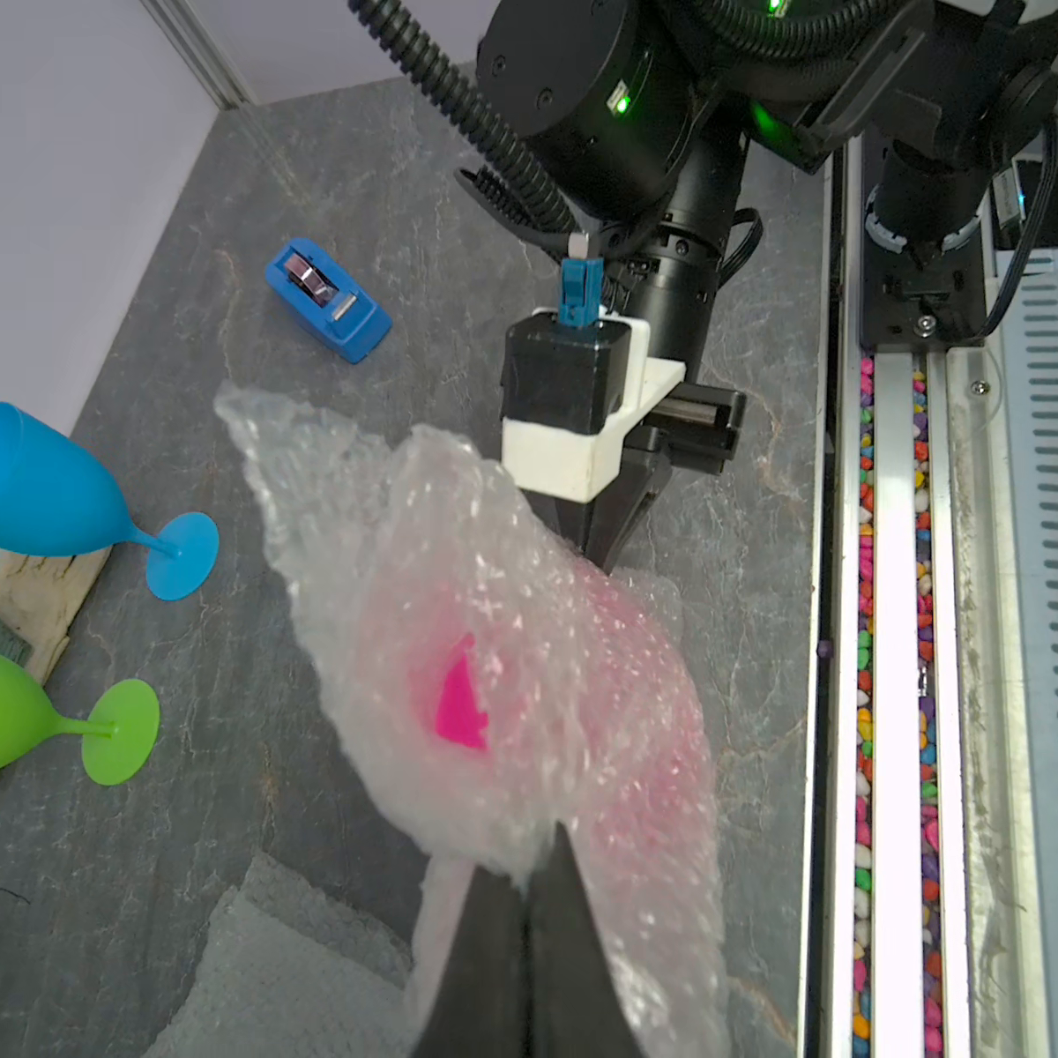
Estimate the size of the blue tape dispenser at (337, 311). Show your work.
True span: about 11.4 cm
Edge pixels: (278, 253), (373, 347)
Span in pixels = sqrt((373 - 278)^2 + (347 - 253)^2) = 134 px
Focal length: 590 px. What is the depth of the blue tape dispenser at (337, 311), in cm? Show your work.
Distance = focal length * true span / span in pixels = 590 * 11.4 / 134 = 50.2 cm
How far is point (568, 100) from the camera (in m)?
0.172
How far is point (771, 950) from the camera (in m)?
0.302
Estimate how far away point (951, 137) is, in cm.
30.1
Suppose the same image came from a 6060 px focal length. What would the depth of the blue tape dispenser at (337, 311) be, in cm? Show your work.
Distance = focal length * true span / span in pixels = 6060 * 11.4 / 134 = 515.6 cm
